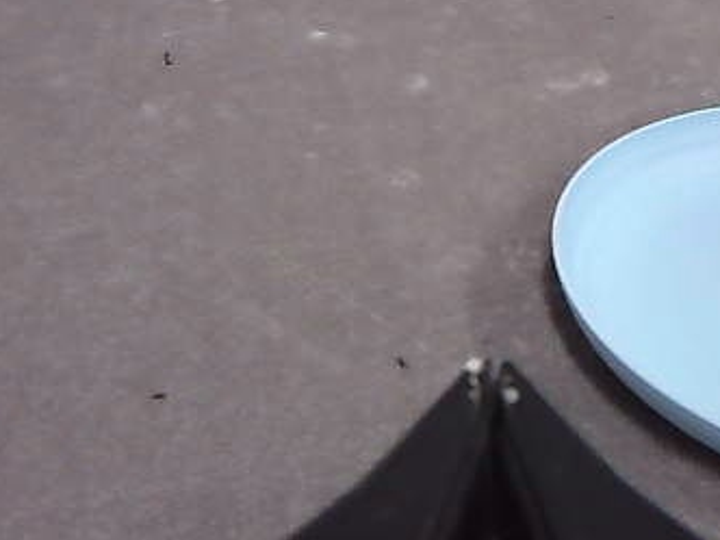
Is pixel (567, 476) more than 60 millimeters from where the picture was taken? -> yep
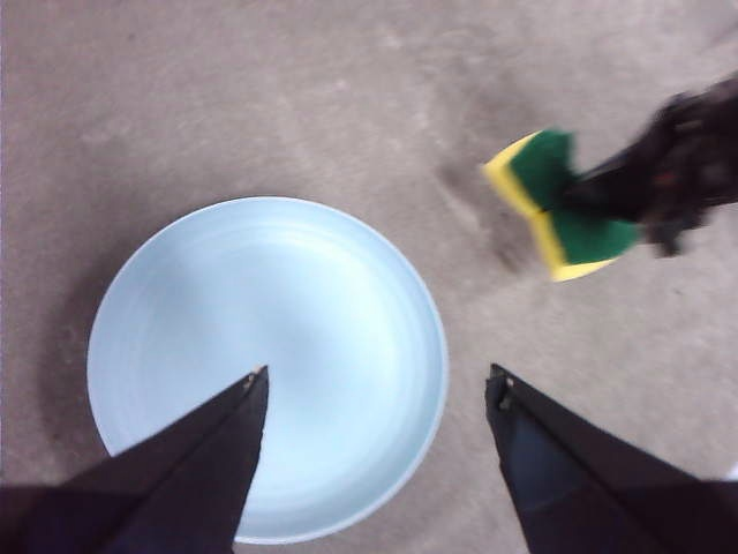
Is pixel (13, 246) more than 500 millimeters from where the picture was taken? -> nope
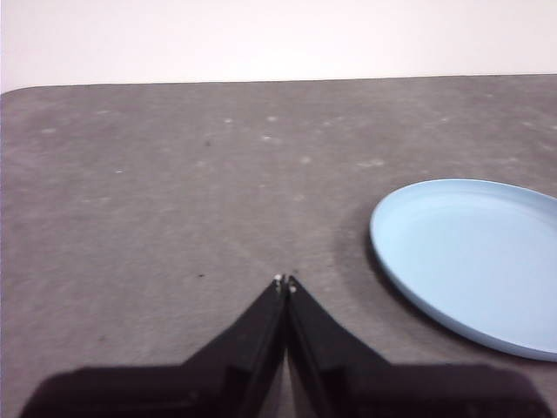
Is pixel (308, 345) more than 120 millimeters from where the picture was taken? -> nope
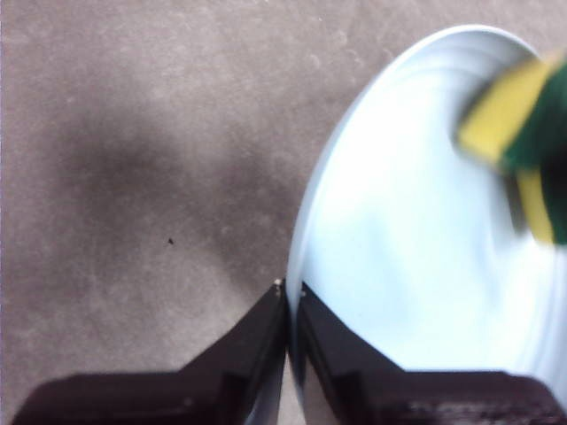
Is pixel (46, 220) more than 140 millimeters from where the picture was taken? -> yep
